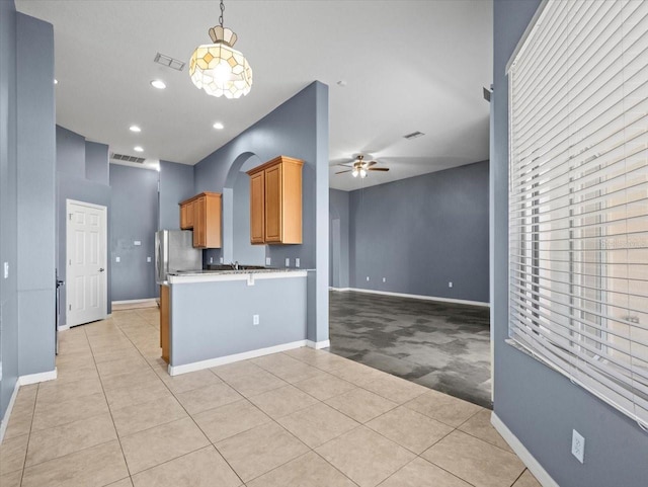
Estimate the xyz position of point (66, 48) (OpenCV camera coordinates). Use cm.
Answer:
(-272, -206, 356)

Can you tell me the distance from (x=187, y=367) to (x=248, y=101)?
354 centimetres

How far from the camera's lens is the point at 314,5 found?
2.94 m

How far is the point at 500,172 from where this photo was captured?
2.28 metres

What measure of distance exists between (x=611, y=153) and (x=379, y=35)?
281 cm

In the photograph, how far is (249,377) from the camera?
328 cm

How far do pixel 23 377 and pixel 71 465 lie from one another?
5.81 feet

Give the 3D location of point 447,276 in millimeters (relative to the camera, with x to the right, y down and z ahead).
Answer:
(3097, 841, 8484)

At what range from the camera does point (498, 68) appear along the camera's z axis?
2299 mm

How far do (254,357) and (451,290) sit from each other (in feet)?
19.8

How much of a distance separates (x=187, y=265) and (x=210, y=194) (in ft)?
6.01

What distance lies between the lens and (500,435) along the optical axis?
2188 mm

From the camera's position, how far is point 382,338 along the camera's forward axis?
4754 millimetres

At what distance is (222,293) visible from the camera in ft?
12.1

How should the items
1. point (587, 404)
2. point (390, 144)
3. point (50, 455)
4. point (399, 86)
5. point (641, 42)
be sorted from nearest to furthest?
point (641, 42)
point (587, 404)
point (50, 455)
point (399, 86)
point (390, 144)

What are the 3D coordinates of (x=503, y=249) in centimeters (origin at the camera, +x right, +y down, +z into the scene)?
(118, 4, 221)

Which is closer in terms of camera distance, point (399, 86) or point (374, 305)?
point (399, 86)

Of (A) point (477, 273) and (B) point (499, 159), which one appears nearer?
(B) point (499, 159)

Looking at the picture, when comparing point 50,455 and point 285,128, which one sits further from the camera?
point 285,128

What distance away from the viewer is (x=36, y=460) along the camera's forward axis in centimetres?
198

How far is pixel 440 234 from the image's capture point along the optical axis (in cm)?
863

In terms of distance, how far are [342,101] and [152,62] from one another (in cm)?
243

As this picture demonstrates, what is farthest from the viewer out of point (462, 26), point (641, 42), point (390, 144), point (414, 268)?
point (414, 268)
